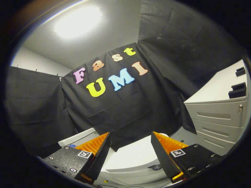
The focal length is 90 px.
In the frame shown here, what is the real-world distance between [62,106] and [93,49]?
7.881 feet

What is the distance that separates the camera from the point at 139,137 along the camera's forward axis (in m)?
1.020

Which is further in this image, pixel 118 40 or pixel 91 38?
pixel 118 40

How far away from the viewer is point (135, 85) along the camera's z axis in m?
1.290

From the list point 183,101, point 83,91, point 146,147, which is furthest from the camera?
point 83,91

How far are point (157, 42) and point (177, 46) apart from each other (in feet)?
1.431

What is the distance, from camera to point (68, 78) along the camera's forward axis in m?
1.504

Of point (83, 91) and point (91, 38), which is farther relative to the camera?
point (91, 38)

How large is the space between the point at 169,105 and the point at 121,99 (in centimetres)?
71.4

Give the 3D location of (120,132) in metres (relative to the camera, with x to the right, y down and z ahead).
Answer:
(-0.073, 0.610, 1.075)

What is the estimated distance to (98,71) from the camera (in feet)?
4.854

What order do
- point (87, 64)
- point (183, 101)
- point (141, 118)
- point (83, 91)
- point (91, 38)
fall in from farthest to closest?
point (91, 38), point (87, 64), point (83, 91), point (141, 118), point (183, 101)

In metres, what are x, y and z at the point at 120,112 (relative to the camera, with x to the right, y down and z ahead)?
(-0.074, 0.303, 1.169)

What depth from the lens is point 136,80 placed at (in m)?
1.311

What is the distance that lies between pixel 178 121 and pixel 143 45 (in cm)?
169.4

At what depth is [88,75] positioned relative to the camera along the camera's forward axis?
4.830 ft

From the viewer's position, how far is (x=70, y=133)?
0.917 m

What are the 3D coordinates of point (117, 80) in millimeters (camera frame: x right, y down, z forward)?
(-134, -258, 1355)

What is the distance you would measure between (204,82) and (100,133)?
1.505 meters

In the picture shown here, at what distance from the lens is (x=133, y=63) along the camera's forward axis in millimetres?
1434

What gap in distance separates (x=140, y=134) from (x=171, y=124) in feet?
1.543

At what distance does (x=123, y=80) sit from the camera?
1.334m
